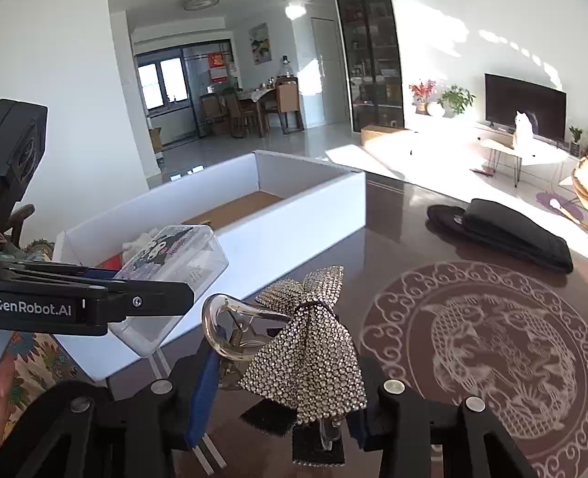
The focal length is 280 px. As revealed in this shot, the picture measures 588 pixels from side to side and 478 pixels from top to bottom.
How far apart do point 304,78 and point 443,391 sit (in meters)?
4.82

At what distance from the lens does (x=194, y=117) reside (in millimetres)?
5110

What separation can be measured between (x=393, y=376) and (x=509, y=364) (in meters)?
0.14

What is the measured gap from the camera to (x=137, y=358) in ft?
0.91

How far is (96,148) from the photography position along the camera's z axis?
1.63m

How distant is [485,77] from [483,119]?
45.7 cm

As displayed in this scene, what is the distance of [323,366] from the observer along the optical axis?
0.266 feet

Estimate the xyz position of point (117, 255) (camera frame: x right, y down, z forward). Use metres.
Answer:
(-0.360, 0.028, 0.499)

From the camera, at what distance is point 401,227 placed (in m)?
0.48

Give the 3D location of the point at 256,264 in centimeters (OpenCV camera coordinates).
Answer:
(-4.9, 3.3, 36.5)

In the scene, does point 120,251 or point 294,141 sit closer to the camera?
point 120,251

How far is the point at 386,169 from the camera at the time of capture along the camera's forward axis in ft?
7.89

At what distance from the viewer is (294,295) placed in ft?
0.37

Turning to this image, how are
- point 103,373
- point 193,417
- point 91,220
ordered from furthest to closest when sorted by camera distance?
point 91,220 > point 103,373 > point 193,417

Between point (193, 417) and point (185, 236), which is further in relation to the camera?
point (185, 236)

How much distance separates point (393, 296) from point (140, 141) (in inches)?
143.36

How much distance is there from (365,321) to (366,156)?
2.74 meters

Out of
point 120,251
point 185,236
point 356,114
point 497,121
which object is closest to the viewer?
point 185,236

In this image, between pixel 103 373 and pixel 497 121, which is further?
pixel 497 121

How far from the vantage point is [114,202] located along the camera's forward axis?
1.87 metres

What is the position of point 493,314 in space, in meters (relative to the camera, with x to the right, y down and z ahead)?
(0.250, 0.087, 0.280)

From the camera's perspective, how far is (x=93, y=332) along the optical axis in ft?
0.30

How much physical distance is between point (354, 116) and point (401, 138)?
40.72 inches
